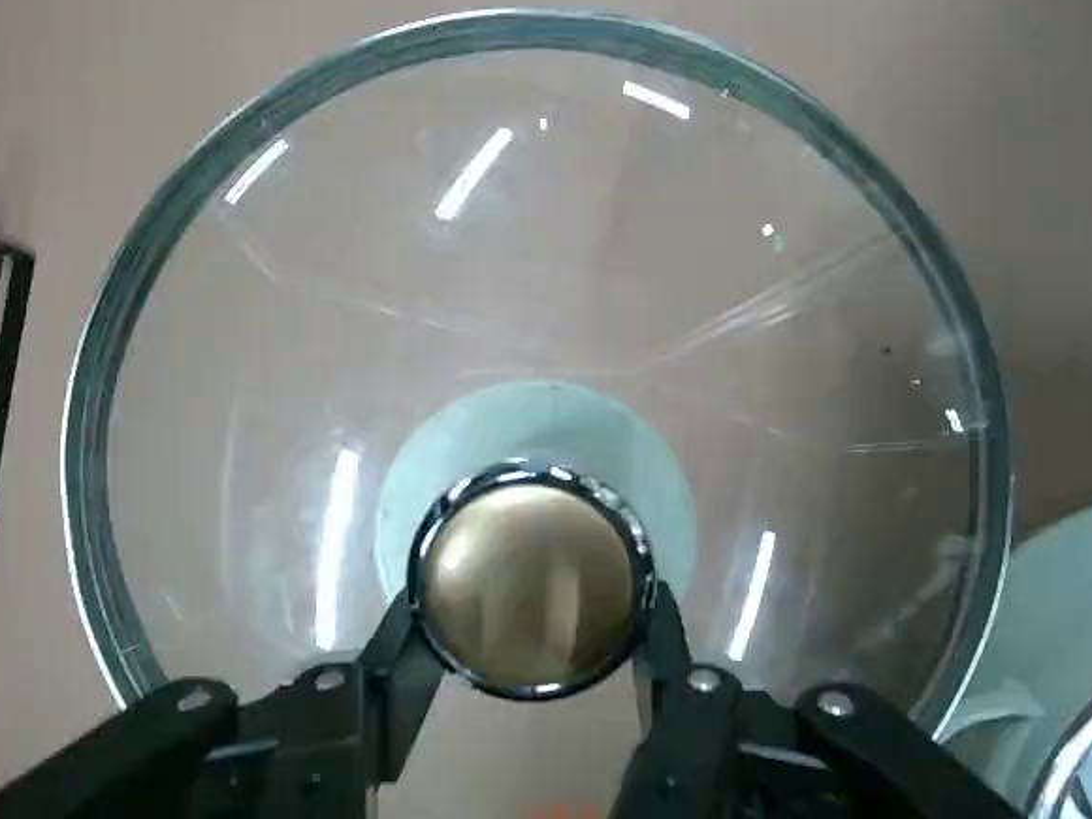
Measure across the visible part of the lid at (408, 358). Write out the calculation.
True span ≈ 21.1 cm
Edges: (81, 348), (996, 378)
Span in pixels = sqrt((996 - 81)^2 + (378 - 348)^2) = 915 px
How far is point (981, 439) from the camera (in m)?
0.172
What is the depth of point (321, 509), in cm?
19.8
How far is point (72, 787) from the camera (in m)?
0.084
